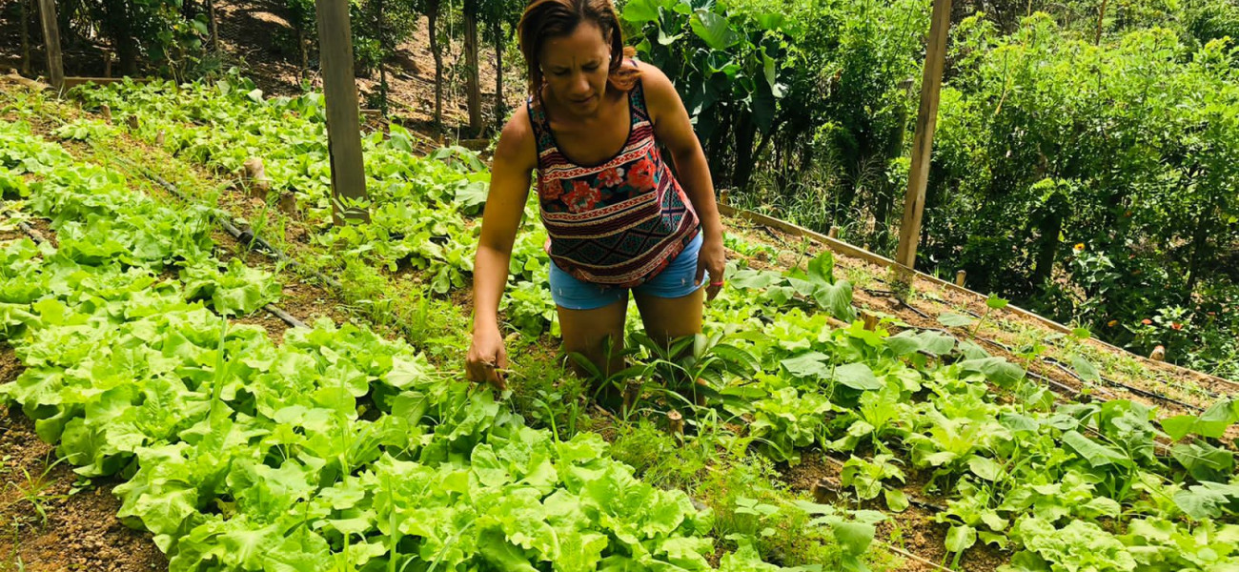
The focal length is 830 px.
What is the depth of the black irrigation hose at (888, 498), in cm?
248.2
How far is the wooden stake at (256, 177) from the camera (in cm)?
463.3
